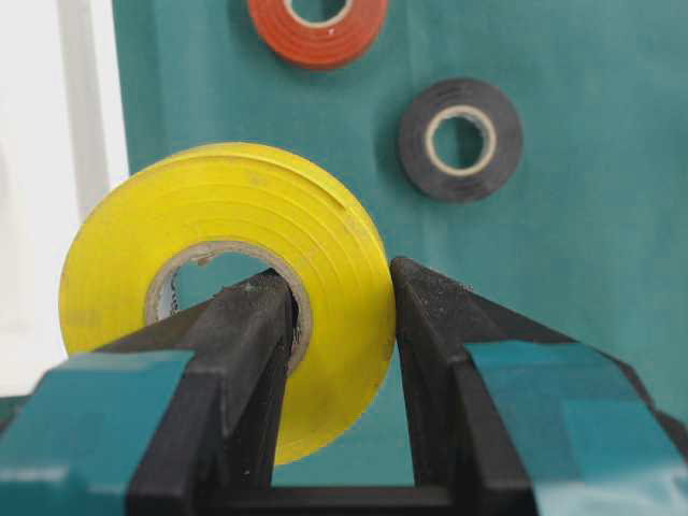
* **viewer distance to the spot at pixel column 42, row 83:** 38.3 cm
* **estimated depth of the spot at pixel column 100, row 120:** 37.6 cm
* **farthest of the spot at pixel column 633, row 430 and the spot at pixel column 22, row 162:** The spot at pixel column 22, row 162
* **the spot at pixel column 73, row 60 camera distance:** 38.2 cm
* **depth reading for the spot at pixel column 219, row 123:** 38.5 cm
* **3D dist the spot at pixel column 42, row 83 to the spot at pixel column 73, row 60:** 2.2 cm
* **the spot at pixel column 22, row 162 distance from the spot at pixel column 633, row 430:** 38.1 cm
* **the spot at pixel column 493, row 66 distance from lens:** 38.5 cm
